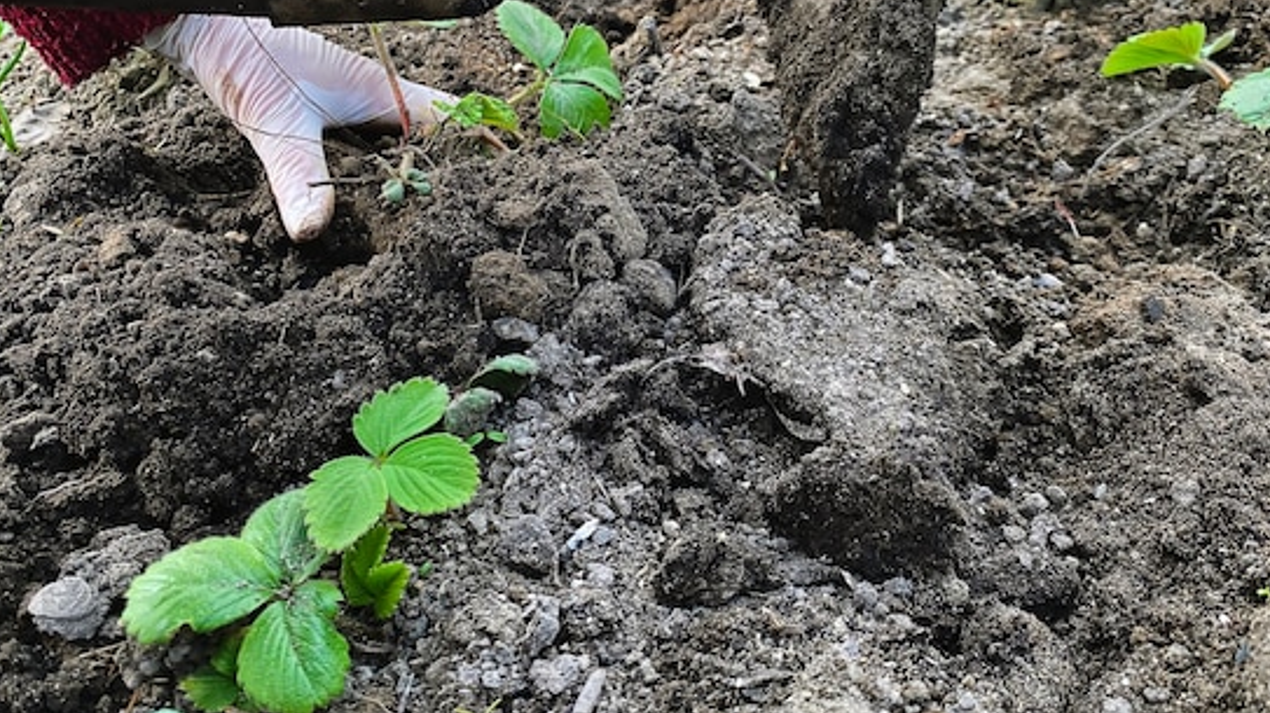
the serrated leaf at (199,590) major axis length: 2.2 inches
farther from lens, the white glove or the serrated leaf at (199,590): the white glove
